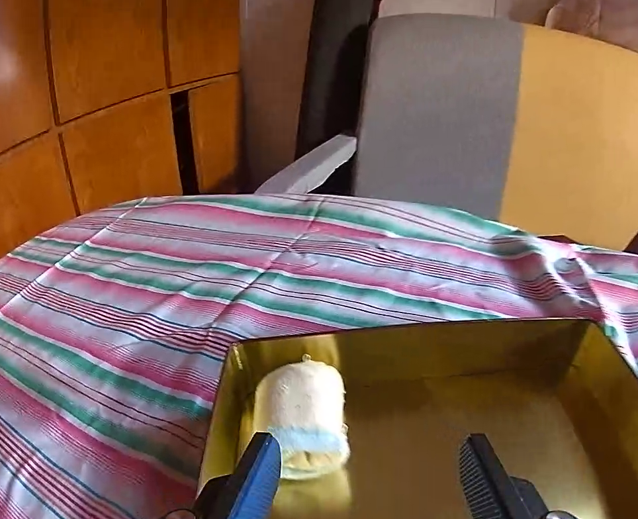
<question>What margin of depth does pixel (155, 226) have over pixel (306, 500)?</question>
<answer>35.4 cm</answer>
<question>Which has the larger depth value, pixel (390, 482) or pixel (529, 40)?</question>
<answer>pixel (529, 40)</answer>
<question>When you look at this photo, can you tell me which of the two, pixel (602, 334) or pixel (300, 259), is positioned farther away from the camera that took it?</question>
<answer>pixel (300, 259)</answer>
